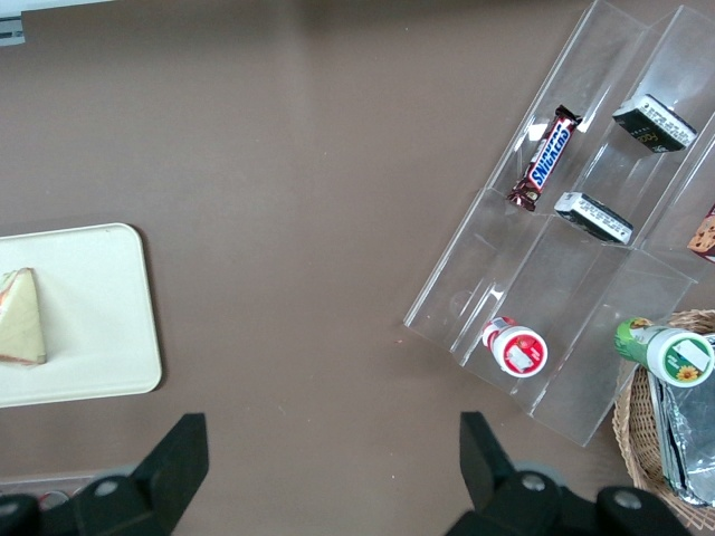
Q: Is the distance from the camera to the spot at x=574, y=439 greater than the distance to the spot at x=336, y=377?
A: no
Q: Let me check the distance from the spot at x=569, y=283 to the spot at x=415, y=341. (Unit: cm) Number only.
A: 22.6
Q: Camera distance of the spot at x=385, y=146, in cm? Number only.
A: 61.1
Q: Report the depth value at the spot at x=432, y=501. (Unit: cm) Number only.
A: 64.8
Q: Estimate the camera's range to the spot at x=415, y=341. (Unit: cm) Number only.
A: 63.1
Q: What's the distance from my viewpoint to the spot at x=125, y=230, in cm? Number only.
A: 62.8
